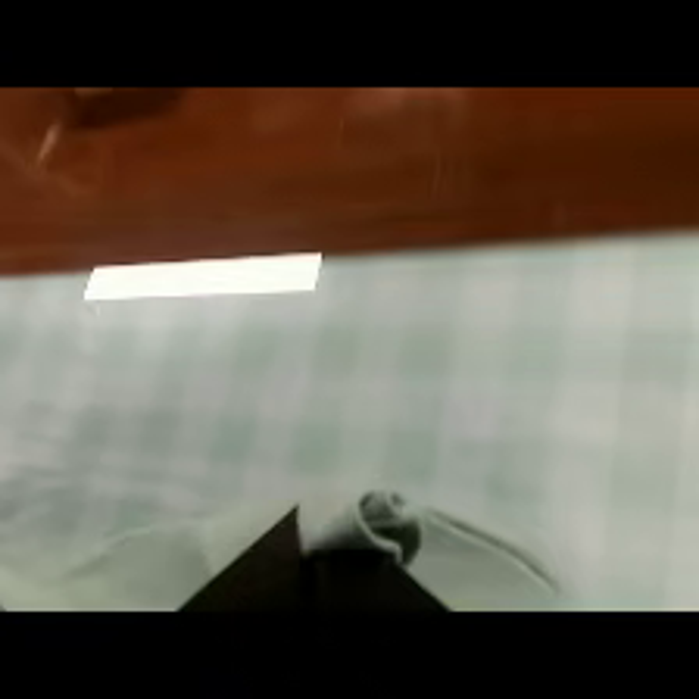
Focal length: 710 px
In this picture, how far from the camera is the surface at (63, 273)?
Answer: roughly 74.2 centimeters
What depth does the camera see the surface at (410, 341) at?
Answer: roughly 52.6 centimeters
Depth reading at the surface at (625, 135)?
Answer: roughly 51.8 centimeters
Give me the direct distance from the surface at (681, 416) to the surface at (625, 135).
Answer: roughly 21.8 centimeters
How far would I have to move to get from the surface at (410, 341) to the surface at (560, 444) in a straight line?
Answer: roughly 13.0 centimeters
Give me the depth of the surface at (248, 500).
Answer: roughly 53.8 centimeters
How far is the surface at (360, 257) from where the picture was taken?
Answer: roughly 58.1 centimeters
